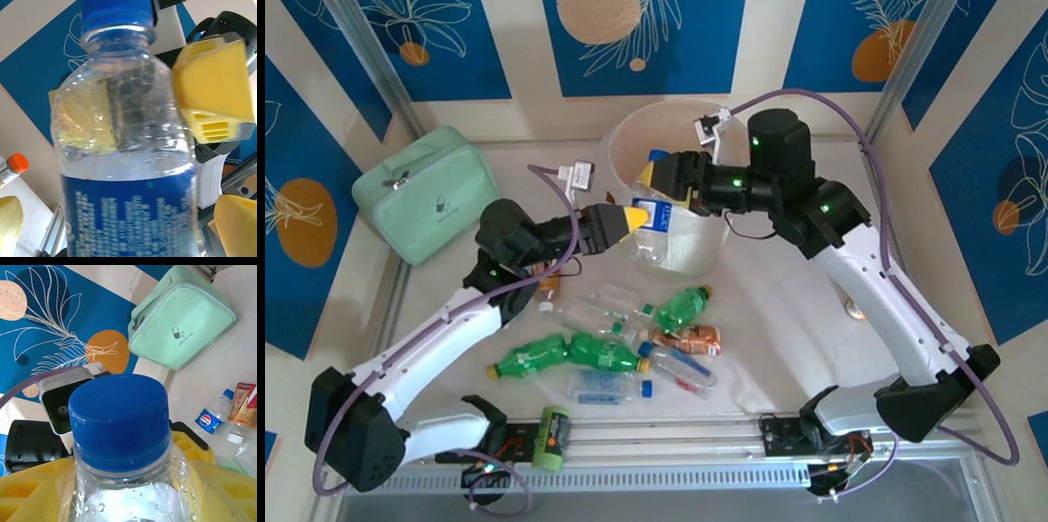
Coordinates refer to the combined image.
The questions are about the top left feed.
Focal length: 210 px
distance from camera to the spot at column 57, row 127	7.5 cm
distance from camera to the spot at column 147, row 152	6.7 cm
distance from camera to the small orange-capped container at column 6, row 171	50.8 cm
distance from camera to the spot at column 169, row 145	7.0 cm
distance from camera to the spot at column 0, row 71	64.4 cm
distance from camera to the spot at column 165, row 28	15.1 cm
